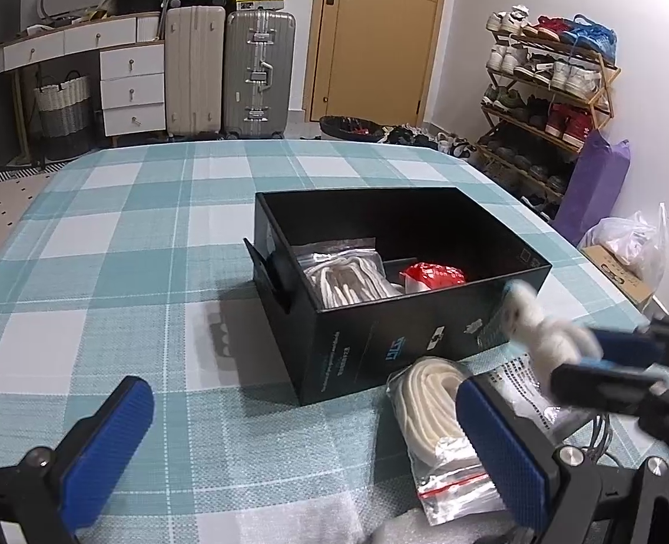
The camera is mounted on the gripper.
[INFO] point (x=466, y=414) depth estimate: 4.1 inches.
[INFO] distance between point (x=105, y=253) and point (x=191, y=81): 65.0 inches.
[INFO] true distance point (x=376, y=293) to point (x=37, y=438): 9.3 inches.
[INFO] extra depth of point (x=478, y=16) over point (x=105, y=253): 60.0 inches.
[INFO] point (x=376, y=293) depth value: 9.7 inches.
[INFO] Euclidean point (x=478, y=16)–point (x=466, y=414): 101.5 inches.
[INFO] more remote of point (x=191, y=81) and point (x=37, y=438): Point (x=191, y=81).
